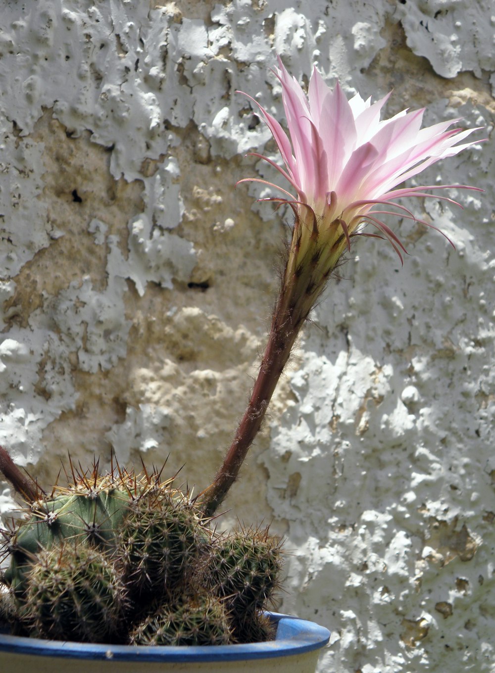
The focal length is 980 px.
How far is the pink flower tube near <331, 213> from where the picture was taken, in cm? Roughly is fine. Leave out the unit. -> 42
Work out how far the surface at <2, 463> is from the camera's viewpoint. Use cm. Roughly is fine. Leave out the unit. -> 43
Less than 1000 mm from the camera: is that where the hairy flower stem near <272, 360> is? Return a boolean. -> True
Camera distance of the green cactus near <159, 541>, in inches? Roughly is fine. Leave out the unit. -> 16
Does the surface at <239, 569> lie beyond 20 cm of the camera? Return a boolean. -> True
